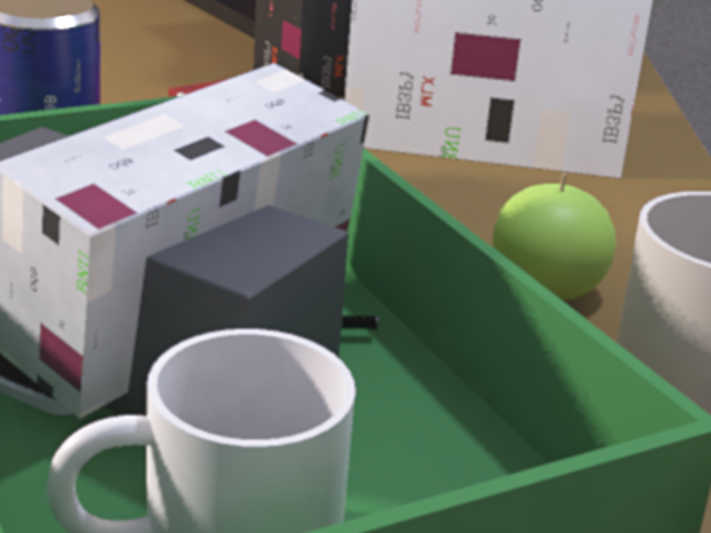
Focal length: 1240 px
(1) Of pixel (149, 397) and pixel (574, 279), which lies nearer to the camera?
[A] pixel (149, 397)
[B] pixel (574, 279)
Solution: A
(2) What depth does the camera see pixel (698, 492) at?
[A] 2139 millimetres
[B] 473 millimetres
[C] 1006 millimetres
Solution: B
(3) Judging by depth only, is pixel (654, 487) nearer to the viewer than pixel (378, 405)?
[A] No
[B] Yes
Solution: B
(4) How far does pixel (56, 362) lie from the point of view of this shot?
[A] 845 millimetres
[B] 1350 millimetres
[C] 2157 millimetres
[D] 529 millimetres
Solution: D
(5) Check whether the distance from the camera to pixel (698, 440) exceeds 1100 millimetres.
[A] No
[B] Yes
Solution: A
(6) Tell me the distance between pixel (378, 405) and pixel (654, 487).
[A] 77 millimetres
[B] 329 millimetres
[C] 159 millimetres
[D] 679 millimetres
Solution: C
